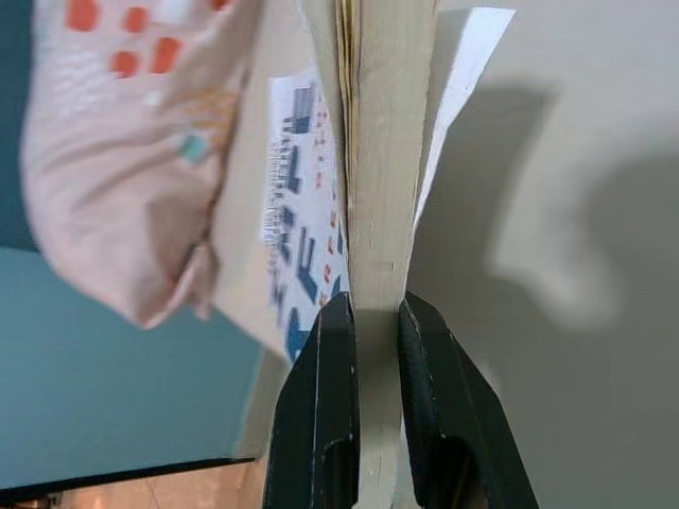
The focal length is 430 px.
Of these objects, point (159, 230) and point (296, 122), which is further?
point (159, 230)

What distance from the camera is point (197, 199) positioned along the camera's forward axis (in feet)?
1.32

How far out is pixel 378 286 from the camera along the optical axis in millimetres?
95

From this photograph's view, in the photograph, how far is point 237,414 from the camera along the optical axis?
3.117ft

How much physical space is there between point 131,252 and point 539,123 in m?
0.34

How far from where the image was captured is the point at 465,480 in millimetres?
67

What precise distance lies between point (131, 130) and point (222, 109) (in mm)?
82

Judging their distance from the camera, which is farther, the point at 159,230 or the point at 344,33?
the point at 159,230

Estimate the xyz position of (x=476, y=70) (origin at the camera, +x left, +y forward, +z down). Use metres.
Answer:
(-0.028, 0.089, -0.036)

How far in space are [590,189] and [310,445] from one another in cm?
11.6

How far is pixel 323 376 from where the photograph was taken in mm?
74

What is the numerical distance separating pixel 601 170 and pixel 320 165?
0.13 m

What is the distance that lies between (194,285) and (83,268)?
0.10m

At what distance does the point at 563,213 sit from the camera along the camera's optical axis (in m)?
0.14

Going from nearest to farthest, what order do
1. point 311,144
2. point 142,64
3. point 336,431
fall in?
1. point 336,431
2. point 311,144
3. point 142,64

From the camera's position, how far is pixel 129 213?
375 mm

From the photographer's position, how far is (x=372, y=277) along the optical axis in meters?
0.09

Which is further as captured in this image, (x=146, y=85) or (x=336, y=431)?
(x=146, y=85)

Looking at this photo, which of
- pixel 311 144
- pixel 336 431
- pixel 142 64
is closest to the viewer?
pixel 336 431

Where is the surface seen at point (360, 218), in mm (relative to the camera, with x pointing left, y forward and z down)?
(-4, 90, -6)

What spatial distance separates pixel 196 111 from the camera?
0.39 meters

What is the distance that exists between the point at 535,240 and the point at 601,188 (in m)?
0.02

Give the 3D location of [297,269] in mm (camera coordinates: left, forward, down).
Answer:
(23, 226, 12)
